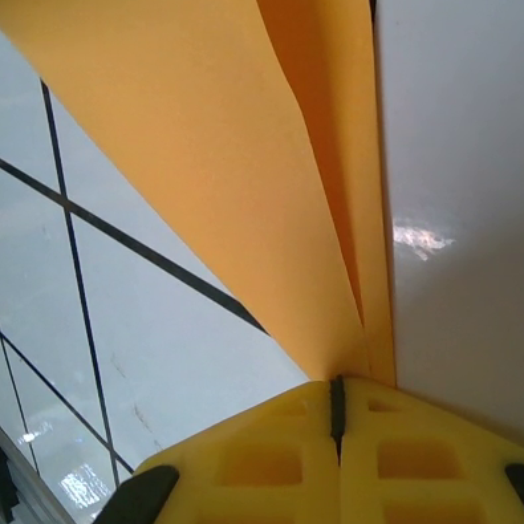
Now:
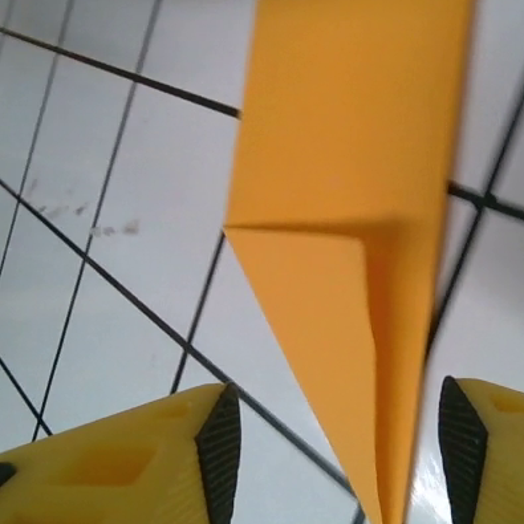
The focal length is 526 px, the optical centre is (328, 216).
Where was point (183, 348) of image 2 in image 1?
[61, 205]
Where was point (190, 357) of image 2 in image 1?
[74, 216]
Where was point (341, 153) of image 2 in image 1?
out of view
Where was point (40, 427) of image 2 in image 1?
[6, 343]
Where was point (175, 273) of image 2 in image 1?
[15, 105]
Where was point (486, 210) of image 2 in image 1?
out of view
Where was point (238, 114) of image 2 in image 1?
out of view
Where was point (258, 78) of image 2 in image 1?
out of view
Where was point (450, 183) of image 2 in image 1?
out of view
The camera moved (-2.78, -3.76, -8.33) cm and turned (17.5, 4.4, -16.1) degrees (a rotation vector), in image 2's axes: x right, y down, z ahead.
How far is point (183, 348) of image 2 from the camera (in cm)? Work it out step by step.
In image 1: (61, 205)
Lens distortion: small
Corrected for the turn = (61, 205) rotated by (-17.5, -4.4, 16.1) degrees = (-6, 284)
Disparity in x = -6 - 183 = -189 px
Pixels from centre = -6 - 328 = -334 px
Depth = (focal length * move right - pixels from centre * move ahead) / disparity = (526 * (-2.78) - (-334) * (-8.33)) / (-189) = (-1462.28 - 2782.22) / (-189) = -4244.5 / (-189) = 22.5 cm
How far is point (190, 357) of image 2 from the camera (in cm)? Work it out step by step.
In image 1: (74, 216)
Lens distortion: small
Corrected for the turn = (74, 216) rotated by (-17.5, -4.4, 16.1) degrees = (2, 300)
Disparity in x = 2 - 190 = -188 px
Pixels from centre = 2 - 328 = -326 px
Depth = (focal length * move right - pixels from centre * move ahead) / disparity = (526 * (-2.78) - (-326) * (-8.33)) / (-188) = (-1462.28 - 2715.58) / (-188) = -4177.86 / (-188) = 22.2 cm
